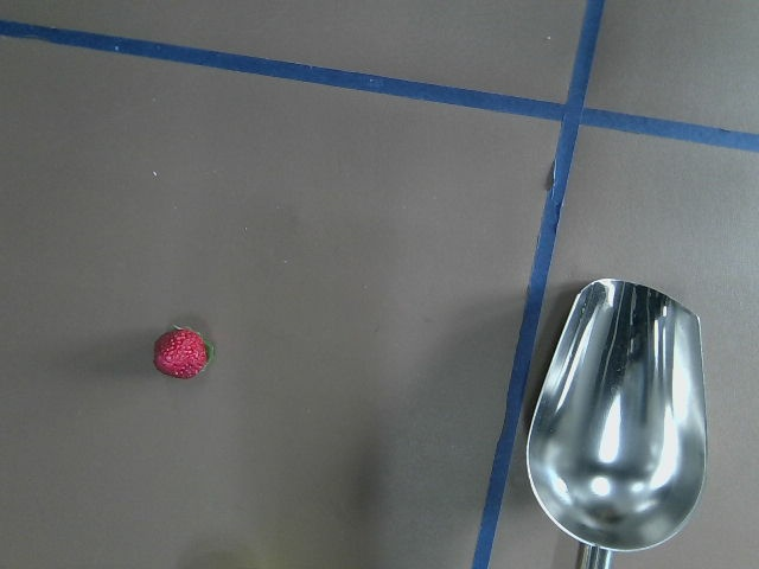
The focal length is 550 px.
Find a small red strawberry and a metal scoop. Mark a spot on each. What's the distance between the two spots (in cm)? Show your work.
Small red strawberry: at (183, 355), depth ≈ 33.6 cm
Metal scoop: at (618, 432), depth ≈ 31.5 cm
Gap in the image plane ≈ 26.2 cm
Depth gap = 33.6 - 31.5 = 2.1 cm
Total distance = √(gap in the image plane² + depth gap²) = √(26.2² + 2.1²) = 26.3 cm
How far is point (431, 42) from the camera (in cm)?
33.0
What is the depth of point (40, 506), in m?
0.378
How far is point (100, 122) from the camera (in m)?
0.352
